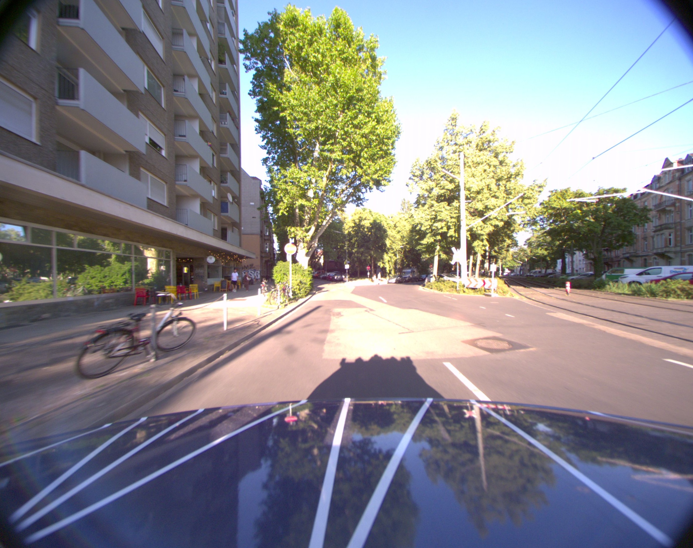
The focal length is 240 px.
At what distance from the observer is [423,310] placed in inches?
435

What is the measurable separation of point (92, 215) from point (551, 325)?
14991 millimetres

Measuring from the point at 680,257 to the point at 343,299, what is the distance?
188 feet

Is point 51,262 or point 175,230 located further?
point 175,230

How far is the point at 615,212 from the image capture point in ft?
97.9

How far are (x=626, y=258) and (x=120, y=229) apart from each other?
81798mm

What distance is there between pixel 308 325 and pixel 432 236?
19.0 meters

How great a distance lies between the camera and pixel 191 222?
50.8ft

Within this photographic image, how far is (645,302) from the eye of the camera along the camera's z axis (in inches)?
507

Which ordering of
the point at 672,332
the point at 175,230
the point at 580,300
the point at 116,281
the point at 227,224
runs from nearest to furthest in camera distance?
the point at 672,332, the point at 175,230, the point at 580,300, the point at 116,281, the point at 227,224

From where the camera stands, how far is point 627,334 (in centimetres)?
667

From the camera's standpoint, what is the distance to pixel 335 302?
1431cm

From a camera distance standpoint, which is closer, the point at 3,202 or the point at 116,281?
the point at 3,202

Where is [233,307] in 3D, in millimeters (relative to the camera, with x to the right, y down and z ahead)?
(-5420, 1426, 11506)

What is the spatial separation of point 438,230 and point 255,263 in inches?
1220

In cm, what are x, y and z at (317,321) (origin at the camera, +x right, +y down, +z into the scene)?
(-108, 160, 876)

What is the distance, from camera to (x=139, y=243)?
11.8 meters

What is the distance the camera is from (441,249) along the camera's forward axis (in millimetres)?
23433

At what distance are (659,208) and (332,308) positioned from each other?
65.0 m

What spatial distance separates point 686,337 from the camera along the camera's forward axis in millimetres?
6270

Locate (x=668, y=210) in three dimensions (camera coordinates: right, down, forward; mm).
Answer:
(52581, -10879, 39868)

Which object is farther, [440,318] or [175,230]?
[175,230]

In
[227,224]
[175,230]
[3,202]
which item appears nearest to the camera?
[3,202]
